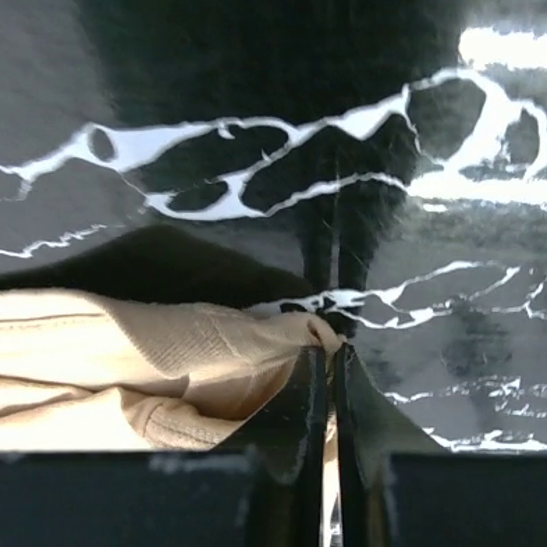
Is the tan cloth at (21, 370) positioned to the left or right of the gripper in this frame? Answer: left
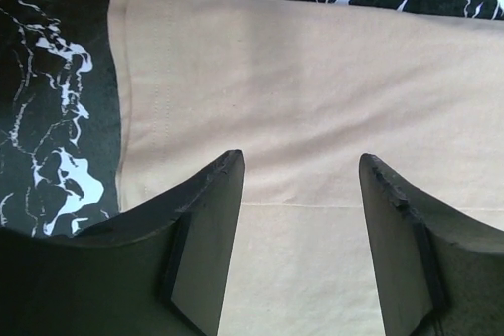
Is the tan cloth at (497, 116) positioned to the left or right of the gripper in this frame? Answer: right
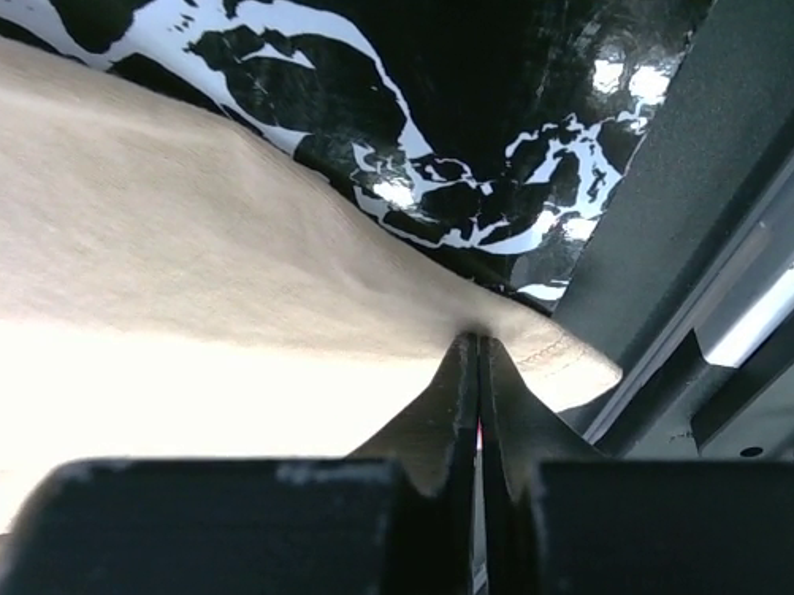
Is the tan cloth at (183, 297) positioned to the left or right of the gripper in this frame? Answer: left
